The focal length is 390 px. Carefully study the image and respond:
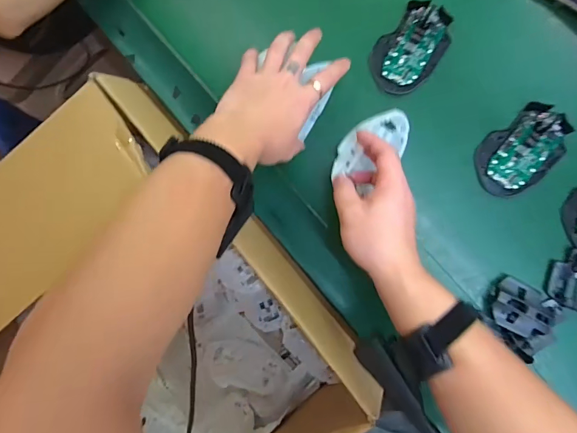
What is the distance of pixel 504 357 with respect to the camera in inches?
12.42

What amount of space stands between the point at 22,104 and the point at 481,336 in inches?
37.23

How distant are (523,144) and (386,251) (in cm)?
23.5

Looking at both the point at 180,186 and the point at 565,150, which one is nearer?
the point at 180,186

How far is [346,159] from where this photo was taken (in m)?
0.428

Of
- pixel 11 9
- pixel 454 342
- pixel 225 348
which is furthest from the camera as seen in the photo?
pixel 225 348

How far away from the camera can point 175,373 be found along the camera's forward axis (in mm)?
654

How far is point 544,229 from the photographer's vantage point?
0.455m

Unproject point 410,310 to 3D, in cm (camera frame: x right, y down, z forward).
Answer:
(10.1, 7.6, 33.5)

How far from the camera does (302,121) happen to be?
1.271 ft

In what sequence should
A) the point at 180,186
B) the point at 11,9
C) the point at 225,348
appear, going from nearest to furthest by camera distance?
the point at 180,186 < the point at 11,9 < the point at 225,348

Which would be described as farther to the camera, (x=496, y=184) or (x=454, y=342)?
(x=496, y=184)

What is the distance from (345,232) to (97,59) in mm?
781

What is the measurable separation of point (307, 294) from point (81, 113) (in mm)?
328

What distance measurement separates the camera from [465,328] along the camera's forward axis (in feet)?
1.055

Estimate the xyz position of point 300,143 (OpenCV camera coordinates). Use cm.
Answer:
(1.4, -8.6, 45.3)

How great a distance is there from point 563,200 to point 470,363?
0.259m

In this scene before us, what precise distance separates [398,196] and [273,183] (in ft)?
0.553

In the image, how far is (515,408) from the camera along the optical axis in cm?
29.2

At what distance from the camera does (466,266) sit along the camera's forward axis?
46.6cm

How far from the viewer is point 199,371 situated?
653mm

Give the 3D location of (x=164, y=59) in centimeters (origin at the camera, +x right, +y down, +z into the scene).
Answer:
(-16.3, -20.9, 50.3)

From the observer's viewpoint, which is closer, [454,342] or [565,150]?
[454,342]
